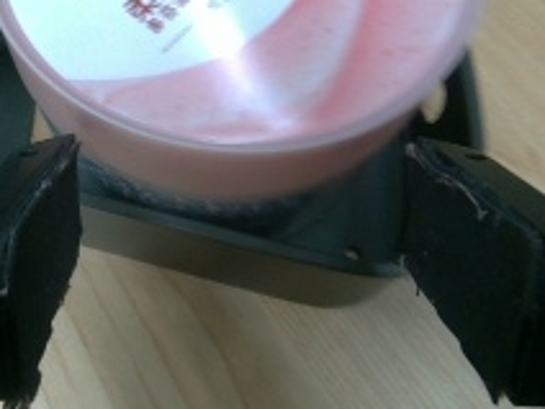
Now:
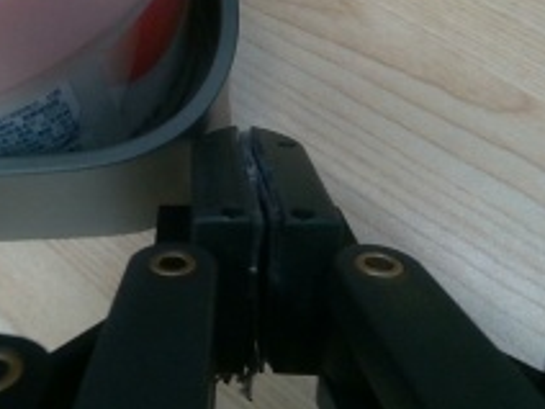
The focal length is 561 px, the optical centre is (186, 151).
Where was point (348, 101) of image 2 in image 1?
hidden
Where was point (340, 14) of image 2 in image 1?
[527, 170]
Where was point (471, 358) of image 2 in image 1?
on the gripper
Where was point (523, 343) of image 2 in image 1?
out of view
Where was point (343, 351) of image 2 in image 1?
on the gripper
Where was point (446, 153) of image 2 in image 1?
out of view
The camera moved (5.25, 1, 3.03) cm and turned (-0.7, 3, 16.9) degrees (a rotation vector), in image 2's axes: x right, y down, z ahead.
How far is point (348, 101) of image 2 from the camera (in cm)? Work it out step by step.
In image 1: hidden, so can't triangulate
Depth by eye ≈ 13.5 cm
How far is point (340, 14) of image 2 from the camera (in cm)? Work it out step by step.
In image 1: (527, 170)
Lens distortion: small
Without the rotation = (527, 170) rotated by (0.7, -3, -16.9) degrees = (479, 70)
Disparity in x = 479 - 340 = 139 px
Pixels from centre = 479 - 186 = 293 px
Depth = (focal length · move right - pixels from centre · move ahead) / disparity = (561 · 5.25 - 293 · 3.03) / 139 = (2945.25 - 887.79) / 139 = 2057.46 / 139 = 14.8 cm
